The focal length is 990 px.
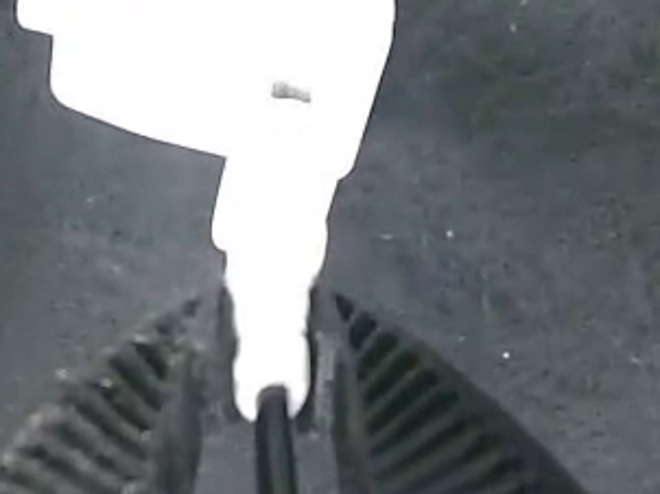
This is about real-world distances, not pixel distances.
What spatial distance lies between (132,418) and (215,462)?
0.407 feet

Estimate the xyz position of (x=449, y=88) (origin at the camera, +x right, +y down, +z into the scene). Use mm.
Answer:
(20, -27, 165)

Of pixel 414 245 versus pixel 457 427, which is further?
pixel 414 245

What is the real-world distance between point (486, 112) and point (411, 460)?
3.27 inches

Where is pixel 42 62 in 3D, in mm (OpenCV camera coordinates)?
(-49, -31, 166)

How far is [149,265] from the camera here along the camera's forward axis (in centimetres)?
19.1

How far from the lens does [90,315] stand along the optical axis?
0.654 ft

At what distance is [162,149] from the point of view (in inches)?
6.91

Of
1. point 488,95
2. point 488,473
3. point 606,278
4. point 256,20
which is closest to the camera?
point 488,473

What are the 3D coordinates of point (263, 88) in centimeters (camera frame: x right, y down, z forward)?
(-1.0, -2.3, 14.3)

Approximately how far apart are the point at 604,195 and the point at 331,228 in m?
0.049

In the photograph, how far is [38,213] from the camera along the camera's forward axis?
185 mm

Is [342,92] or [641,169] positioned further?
[641,169]

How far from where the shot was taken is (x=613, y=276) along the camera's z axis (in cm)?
18.7

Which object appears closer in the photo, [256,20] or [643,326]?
[256,20]

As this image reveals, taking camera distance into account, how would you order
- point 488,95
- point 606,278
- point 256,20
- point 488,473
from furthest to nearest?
point 606,278 > point 488,95 > point 256,20 > point 488,473

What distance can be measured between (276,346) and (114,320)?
9.0cm

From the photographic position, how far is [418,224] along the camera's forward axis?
0.598 ft

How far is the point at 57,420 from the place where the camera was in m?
0.100

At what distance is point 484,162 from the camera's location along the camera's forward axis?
174 mm

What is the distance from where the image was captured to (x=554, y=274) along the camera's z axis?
0.187 meters

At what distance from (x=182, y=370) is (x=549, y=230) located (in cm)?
9.3

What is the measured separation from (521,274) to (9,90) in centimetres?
9.8
